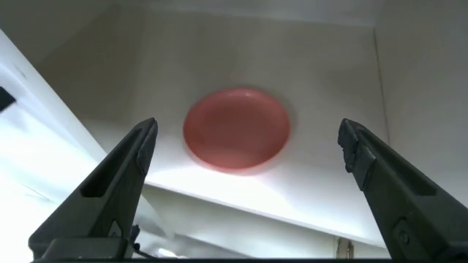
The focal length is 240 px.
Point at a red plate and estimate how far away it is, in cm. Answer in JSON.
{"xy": [236, 125], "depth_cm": 36.9}
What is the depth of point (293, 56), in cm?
45.2
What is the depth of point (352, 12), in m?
0.49
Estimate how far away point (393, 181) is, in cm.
8.2
